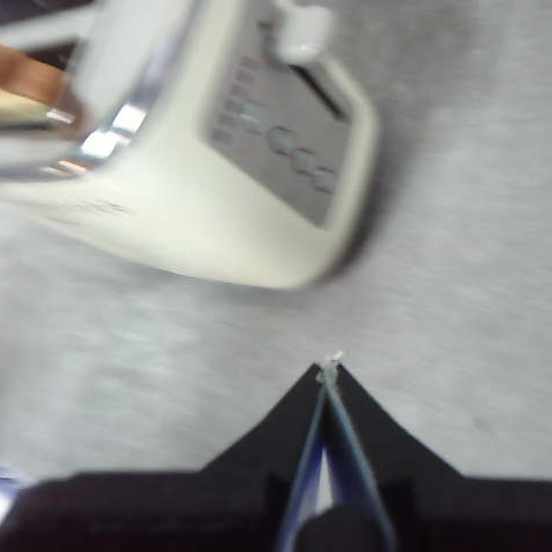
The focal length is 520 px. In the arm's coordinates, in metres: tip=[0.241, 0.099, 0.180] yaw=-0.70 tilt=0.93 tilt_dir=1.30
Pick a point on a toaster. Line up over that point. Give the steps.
Toaster: at (204, 161)
Spot straight below the gripper: (491, 452)
Error right in the image ≈ -0.079 m
Error up in the image ≈ 0.110 m
Image right, in the arm's axes = (cos(yaw), sin(yaw)) = (cos(-0.70), sin(-0.70)) = (0.765, -0.644)
Image up, in the arm's axes = (-sin(yaw), cos(yaw)) = (0.644, 0.765)
Move = error right × image right + error up × image up = -0.079 × (0.765, -0.644) + 0.110 × (0.644, 0.765) = (0.010, 0.135) m
Target = tip + move = (0.241, 0.099) + (0.010, 0.135) = (0.251, 0.234) m
Distance to move = √(0.010² + 0.135²) = 0.135 m
Lined up already (within 0.02 m)? 0.135 ≥ 0.02, so no
